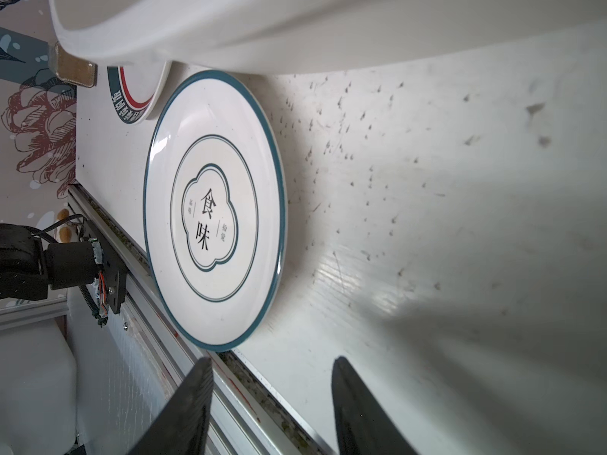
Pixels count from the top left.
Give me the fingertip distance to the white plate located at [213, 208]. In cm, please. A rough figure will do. 12
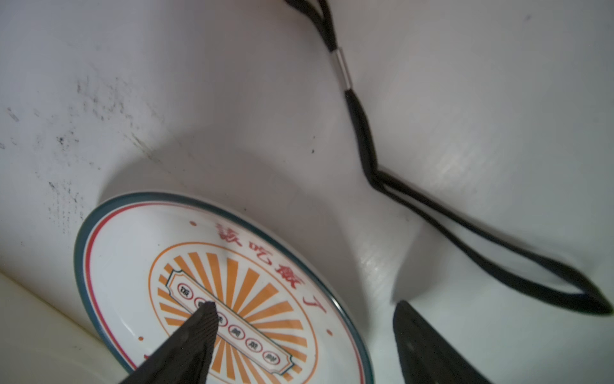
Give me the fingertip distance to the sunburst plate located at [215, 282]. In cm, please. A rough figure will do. 6
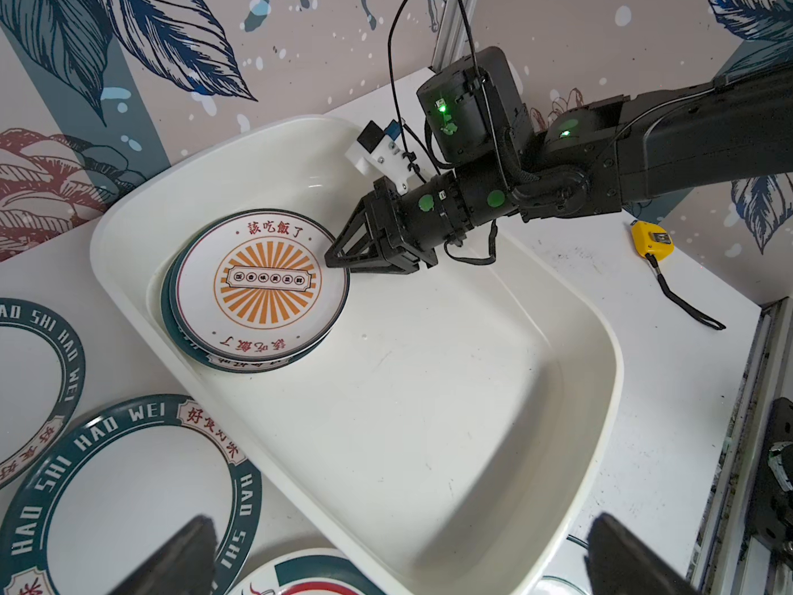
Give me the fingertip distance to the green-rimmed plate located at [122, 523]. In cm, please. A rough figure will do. 32
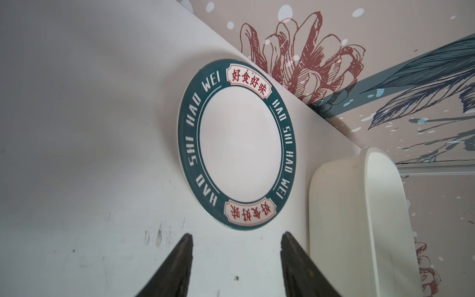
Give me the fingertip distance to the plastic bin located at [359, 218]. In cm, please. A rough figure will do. 19
